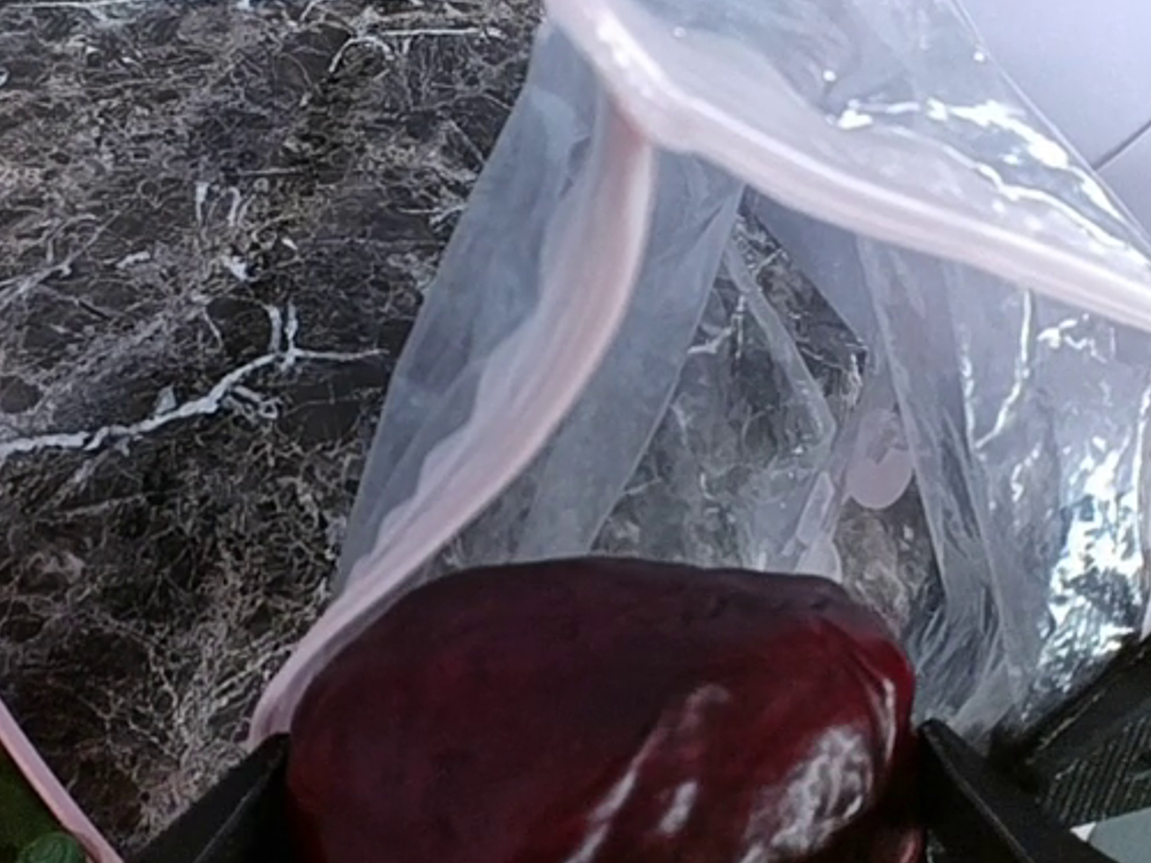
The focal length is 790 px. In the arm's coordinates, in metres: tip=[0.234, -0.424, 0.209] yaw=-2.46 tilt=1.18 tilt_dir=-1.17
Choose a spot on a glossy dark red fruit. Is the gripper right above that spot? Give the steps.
Glossy dark red fruit: pixel (600, 737)
Going straight down, the gripper lands at: (610, 778)
Offset right in the picture: about -0.020 m
Offset up in the picture: about -0.001 m
Picture right, in the arm's axes = (cos(yaw), sin(yaw)) = (cos(-2.46), sin(-2.46)) = (-0.777, -0.630)
Picture up, in the arm's axes = (-sin(yaw), cos(yaw)) = (0.630, -0.777)
Move = offset right * picture right + offset up * picture up = -0.020 * (-0.777, -0.630) + (-0.001) * (0.630, -0.777) = (0.015, 0.013) m
New position = tip + move = (0.234, -0.424) + (0.015, 0.013) = (0.249, -0.411) m
Length of the move = sqrt(0.015^2 + 0.013^2) = 0.01985 m
Lined up (within 0.02 m)? 0.01985 < 0.02, so yes
